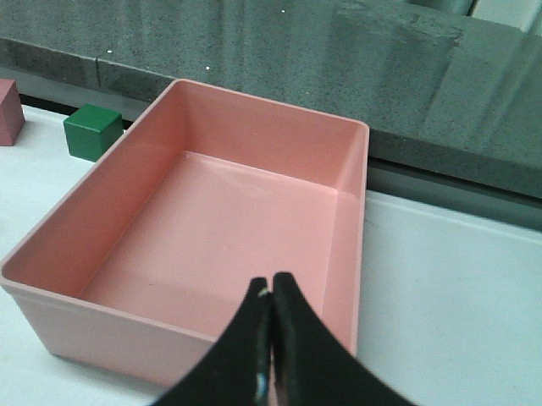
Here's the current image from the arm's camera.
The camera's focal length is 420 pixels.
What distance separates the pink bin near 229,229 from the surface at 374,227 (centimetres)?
18.0 centimetres

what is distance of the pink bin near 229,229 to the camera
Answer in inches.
18.3 inches

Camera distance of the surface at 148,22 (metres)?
0.641 metres

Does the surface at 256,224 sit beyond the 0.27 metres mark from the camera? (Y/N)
Y

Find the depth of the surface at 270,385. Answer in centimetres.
18.7 centimetres

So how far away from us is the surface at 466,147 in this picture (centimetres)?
50.5 centimetres

